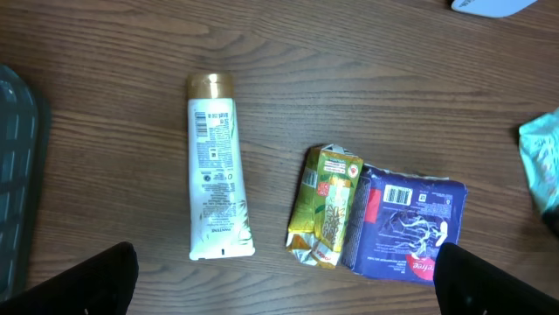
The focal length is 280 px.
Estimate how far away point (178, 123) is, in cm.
32.7
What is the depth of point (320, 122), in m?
0.35
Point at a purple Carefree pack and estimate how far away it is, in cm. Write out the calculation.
Location: (408, 206)
Endpoints: (349, 217), (458, 236)
Apparent size = sqrt((458 - 349)**2 + (236 - 217)**2) = 111 px
Physical size ~ 13.1 cm
Distance from the camera = focal length * physical size / apparent size = 280 * 13.1 / 111 = 33.0 cm
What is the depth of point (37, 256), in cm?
31.8
